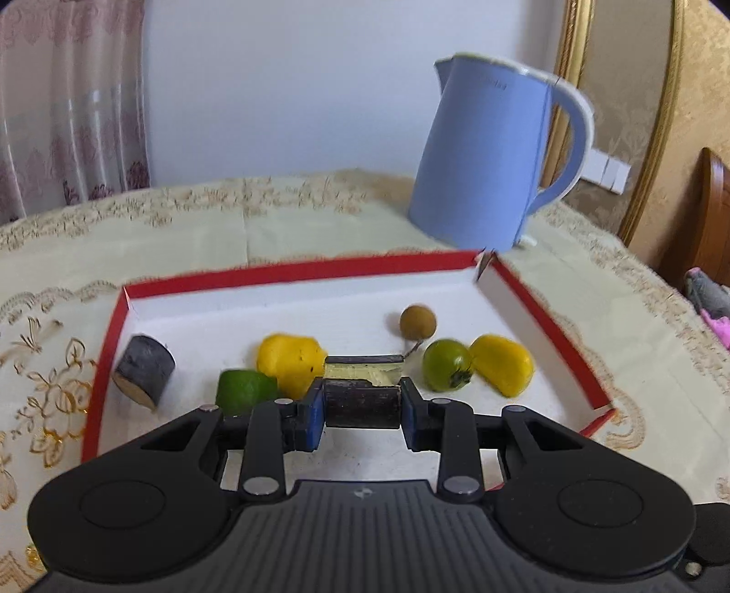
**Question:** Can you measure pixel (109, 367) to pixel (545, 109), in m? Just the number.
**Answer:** 0.467

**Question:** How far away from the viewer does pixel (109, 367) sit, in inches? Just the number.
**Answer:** 6.6

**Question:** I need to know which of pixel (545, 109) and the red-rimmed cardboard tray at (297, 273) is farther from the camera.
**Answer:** pixel (545, 109)

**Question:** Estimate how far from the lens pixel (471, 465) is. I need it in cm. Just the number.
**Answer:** 6.6

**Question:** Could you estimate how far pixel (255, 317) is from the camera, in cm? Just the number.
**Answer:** 24.8

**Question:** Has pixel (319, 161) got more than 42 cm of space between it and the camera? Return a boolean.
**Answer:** True

